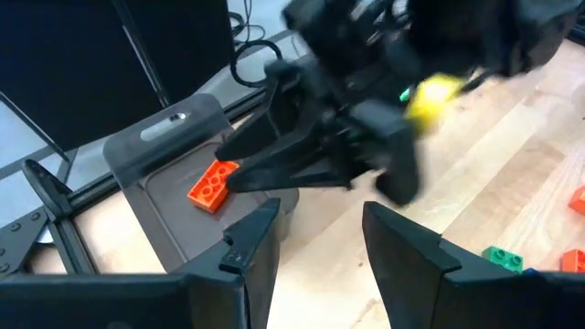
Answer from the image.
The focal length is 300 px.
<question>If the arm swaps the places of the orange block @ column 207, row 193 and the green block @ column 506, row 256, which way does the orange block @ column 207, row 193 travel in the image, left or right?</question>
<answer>right</answer>
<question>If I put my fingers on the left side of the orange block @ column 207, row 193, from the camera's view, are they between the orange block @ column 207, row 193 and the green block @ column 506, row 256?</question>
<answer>no</answer>
